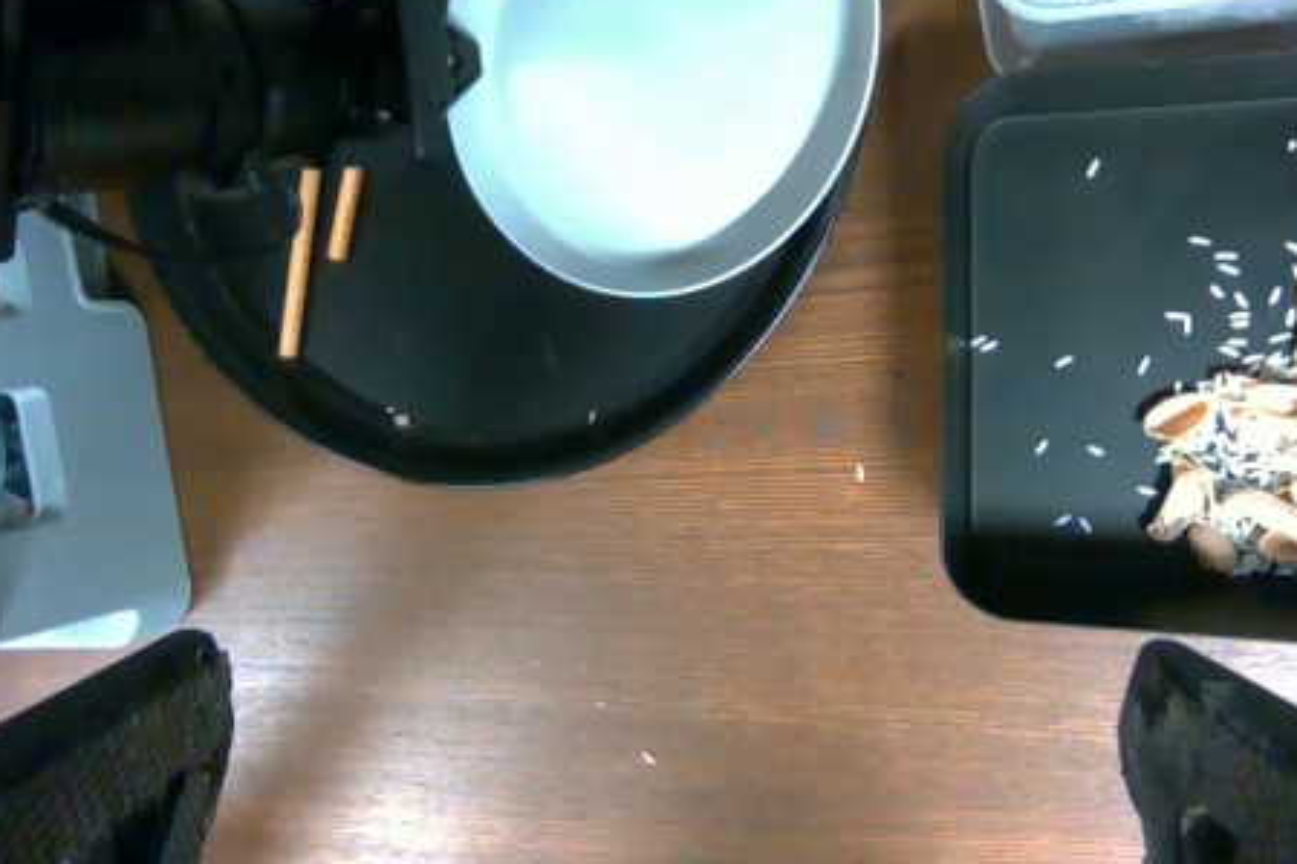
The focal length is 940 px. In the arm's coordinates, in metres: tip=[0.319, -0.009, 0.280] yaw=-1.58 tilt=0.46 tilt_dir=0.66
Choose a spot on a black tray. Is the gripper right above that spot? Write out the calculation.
Black tray: pixel (1073, 261)
Spot straight below the gripper: (892, 382)
Error right in the picture ≈ 0.065 m
Error up in the picture ≈ 0.048 m
Picture right, in the arm's axes = (cos(yaw), sin(yaw)) = (cos(-1.58), sin(-1.58)) = (-0.009, -1.000)
Picture up, in the arm's axes = (-sin(yaw), cos(yaw)) = (1.000, -0.009)
Move = error right × picture right + error up × picture up = 0.065 × (-0.009, -1.000) + 0.048 × (1.000, -0.009) = (0.047, -0.065) m
Goal = tip + move = (0.319, -0.009) + (0.047, -0.065) = (0.366, -0.074) m
Length of the move = √(0.047² + (-0.065)²) = 0.080 m
Lined up (within 0.02 m)? 0.080 ≥ 0.02, so no
